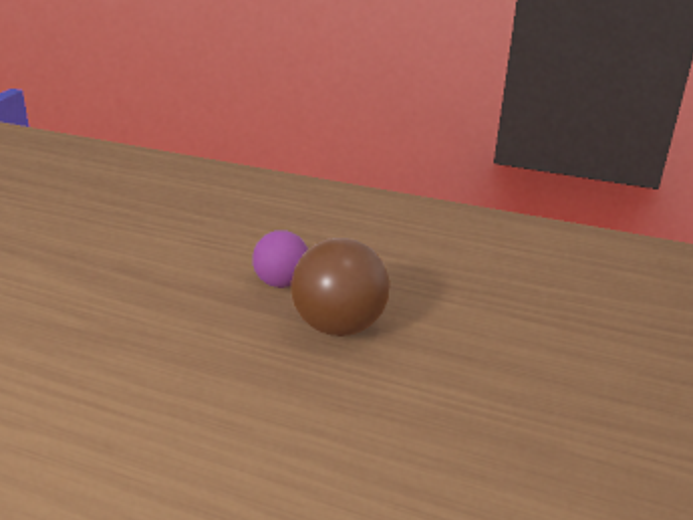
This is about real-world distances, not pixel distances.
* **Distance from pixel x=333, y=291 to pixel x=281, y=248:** 3.2 inches
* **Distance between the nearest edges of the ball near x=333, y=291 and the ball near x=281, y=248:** 0.7 inches
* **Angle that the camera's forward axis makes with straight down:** 60°
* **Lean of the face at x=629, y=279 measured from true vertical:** 90°
